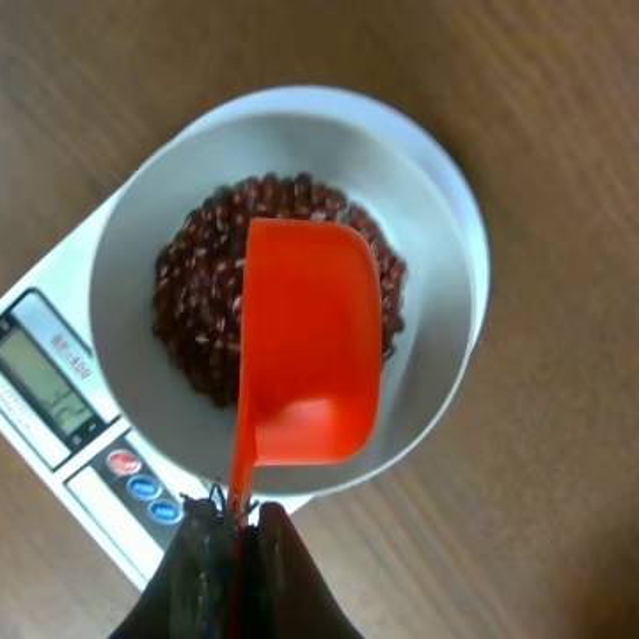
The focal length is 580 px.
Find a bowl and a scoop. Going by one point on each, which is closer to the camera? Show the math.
Bowl: at (281, 142), depth ≈ 19.1 cm
Scoop: at (313, 302), depth ≈ 12.2 cm
Comparison: 12.2 < 19.1
Closer to the camera: scoop
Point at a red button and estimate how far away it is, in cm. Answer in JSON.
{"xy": [123, 462], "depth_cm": 25.7}
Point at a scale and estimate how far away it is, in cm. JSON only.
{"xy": [25, 366], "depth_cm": 25.7}
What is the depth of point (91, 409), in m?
0.26
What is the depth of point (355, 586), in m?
0.28
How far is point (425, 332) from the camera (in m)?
0.20
